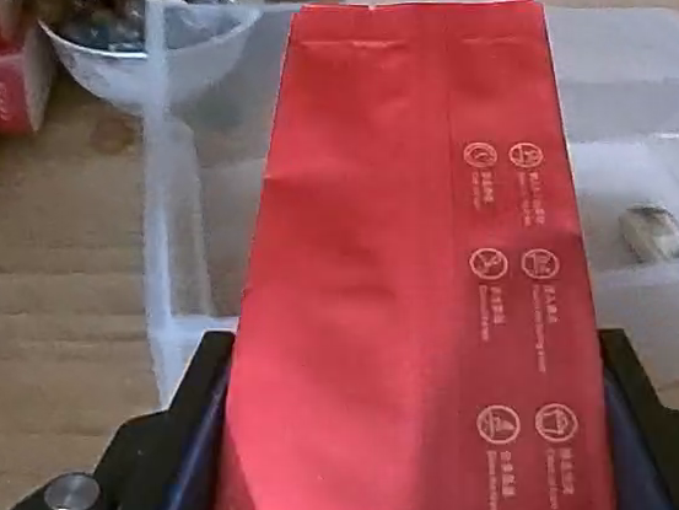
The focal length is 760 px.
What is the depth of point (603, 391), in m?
0.100
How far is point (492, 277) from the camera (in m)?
0.114
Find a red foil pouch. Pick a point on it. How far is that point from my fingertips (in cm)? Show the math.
Where the fingertips would meet: pixel (415, 353), depth ≈ 13.1 cm
Red foil pouch: pixel (414, 509), depth ≈ 8.9 cm
Ahead = object depth - fingertip depth = 8.9 - 13.1 = -4.2 cm
Right of the fingertips ≈ 0.0 cm
Down from the fingertips ≈ 1.0 cm
Total distance = √(ahead² + right² + down²) = √((-4.2)² + 0.0² + 1.0²) = 4.3 cm
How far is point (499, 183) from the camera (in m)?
0.127
